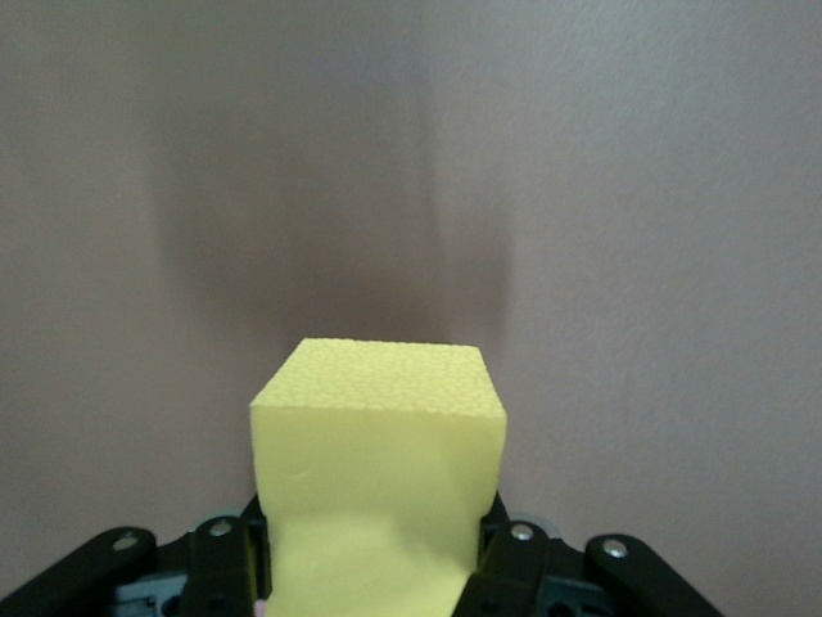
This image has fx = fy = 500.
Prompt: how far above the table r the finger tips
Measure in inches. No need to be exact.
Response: 2 inches

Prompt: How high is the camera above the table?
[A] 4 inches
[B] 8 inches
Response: [B] 8 inches

